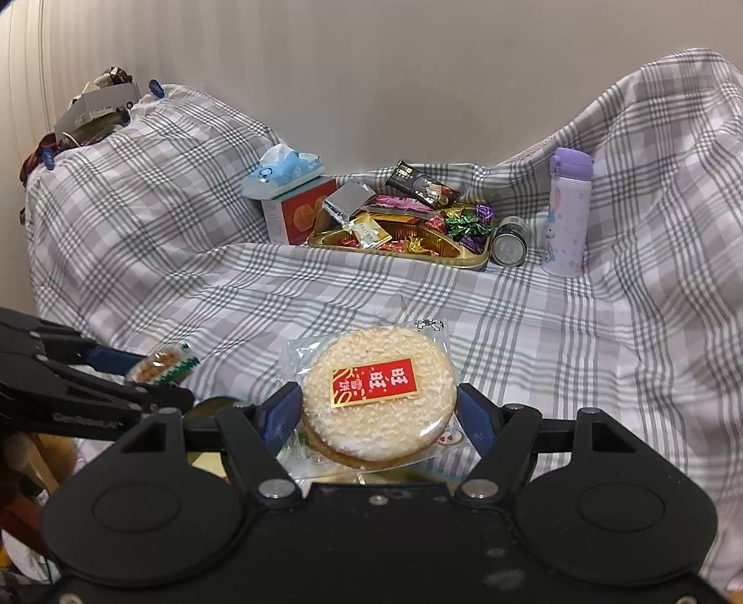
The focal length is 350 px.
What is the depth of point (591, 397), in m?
0.295
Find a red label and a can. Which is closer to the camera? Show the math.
Red label: pixel (365, 384), depth ≈ 13.6 cm
Can: pixel (511, 238), depth ≈ 49.9 cm
Compare the depths: 13.6 < 49.9
Closer to the camera: red label
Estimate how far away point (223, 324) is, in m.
0.441
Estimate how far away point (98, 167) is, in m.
0.427
